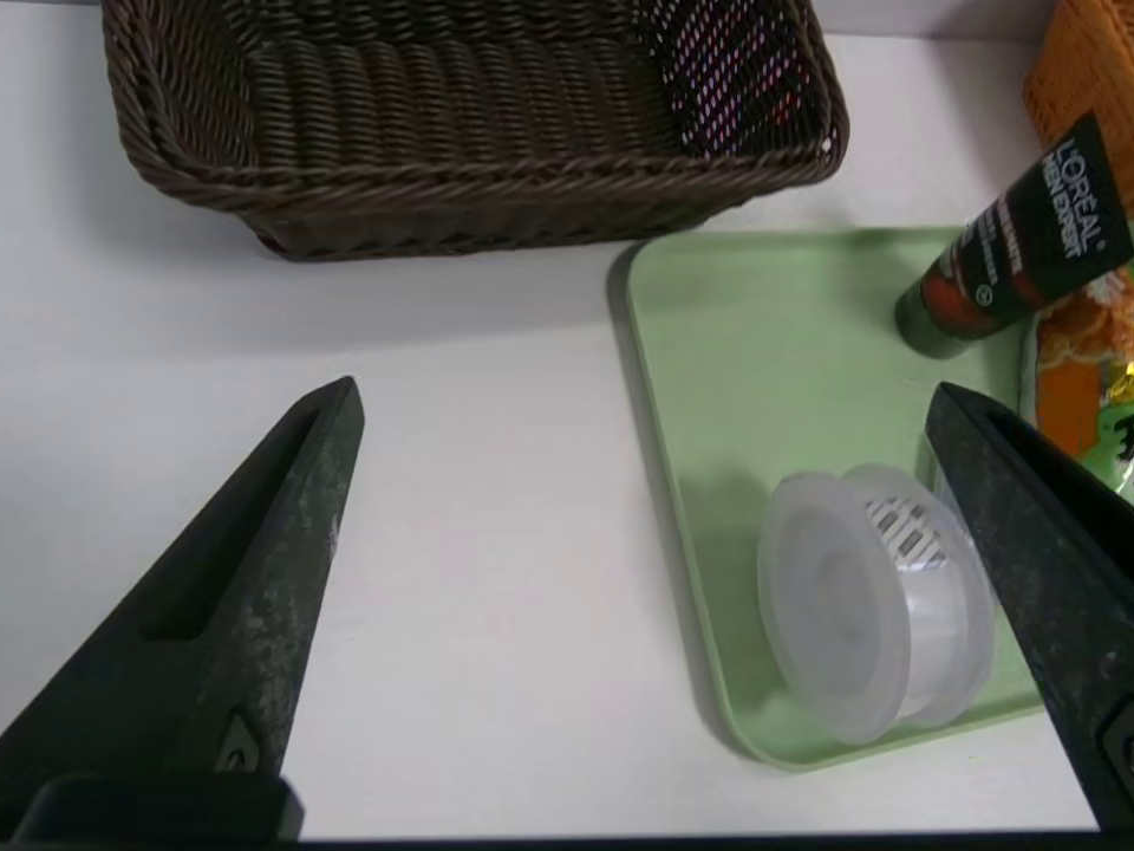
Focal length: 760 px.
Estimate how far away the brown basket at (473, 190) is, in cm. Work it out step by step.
Real span ≈ 29.3 cm
Opposite edges: (119, 130), (848, 130)
Span in pixels = 848 - 119 = 729 px
Depth = focal length · real span / span in pixels = 760 · 29.3 / 729 = 30.5 cm
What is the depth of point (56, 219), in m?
0.358
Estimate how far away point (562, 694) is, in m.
0.325
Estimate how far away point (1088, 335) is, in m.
0.390
